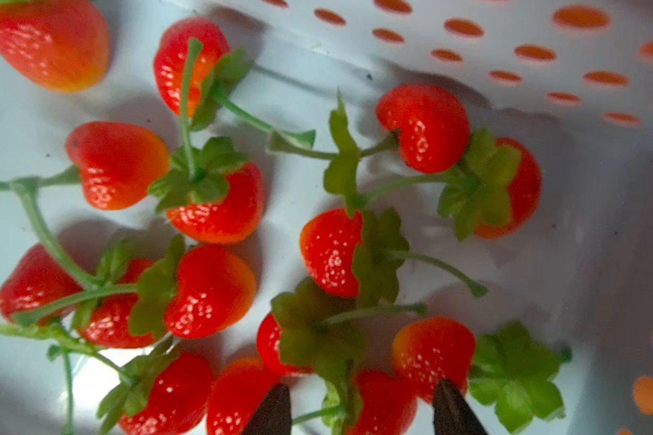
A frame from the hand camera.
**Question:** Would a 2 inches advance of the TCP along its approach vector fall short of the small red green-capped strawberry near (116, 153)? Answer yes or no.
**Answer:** no

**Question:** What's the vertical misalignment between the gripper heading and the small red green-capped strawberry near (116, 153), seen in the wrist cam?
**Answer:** The TCP, moving up or down in the tool frame to center on the small red green-capped strawberry near (116, 153), needs to go 2.1 inches up.

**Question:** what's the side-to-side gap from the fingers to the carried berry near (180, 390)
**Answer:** The side-to-side move that centers the gripper on the carried berry near (180, 390) is 2.2 inches to the left.

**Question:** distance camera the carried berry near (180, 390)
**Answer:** Along the camera's viewing axis, the carried berry near (180, 390) is 4.3 inches out.

